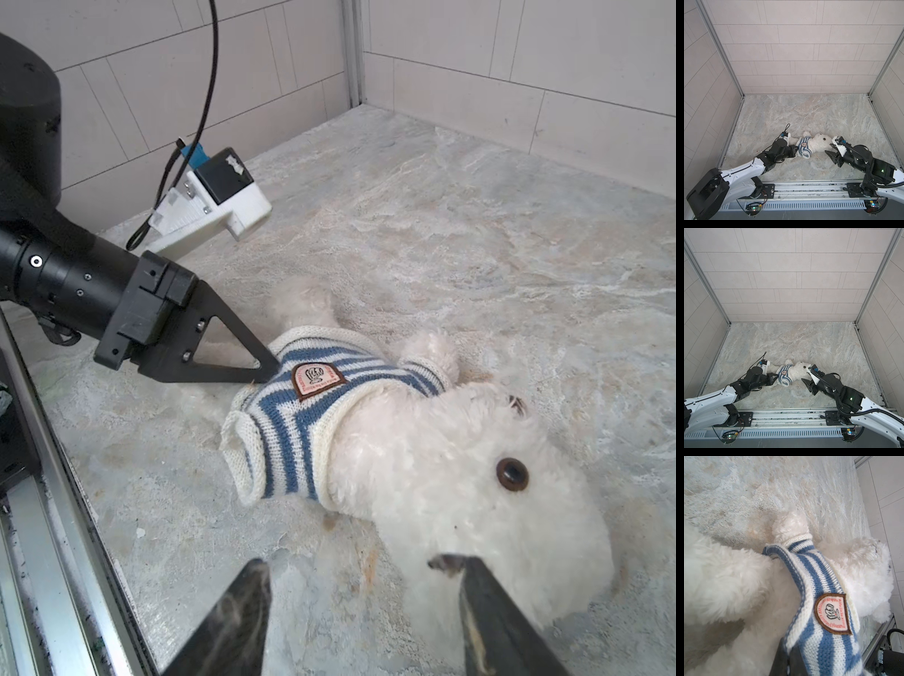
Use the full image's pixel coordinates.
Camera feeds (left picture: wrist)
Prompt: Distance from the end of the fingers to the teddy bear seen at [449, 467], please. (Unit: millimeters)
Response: 108

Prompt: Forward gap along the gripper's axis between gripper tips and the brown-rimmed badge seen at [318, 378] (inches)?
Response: 6.2

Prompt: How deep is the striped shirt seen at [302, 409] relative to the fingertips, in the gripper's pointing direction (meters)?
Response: 0.137

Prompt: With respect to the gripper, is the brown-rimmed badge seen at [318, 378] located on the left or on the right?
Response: left

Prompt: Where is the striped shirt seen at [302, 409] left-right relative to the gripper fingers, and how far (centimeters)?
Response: left 3.1

